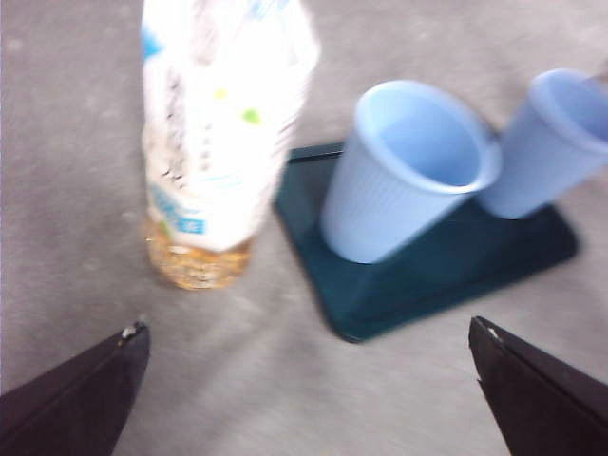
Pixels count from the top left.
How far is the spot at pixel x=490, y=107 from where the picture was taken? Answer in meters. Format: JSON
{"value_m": 0.480}
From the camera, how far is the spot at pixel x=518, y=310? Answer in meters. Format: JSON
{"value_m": 0.340}
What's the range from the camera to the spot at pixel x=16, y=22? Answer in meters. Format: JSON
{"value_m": 0.345}
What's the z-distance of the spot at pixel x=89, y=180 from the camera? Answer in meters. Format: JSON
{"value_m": 0.292}
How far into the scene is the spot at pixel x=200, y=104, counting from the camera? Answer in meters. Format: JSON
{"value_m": 0.151}
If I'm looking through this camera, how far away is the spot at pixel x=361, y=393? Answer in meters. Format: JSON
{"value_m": 0.269}
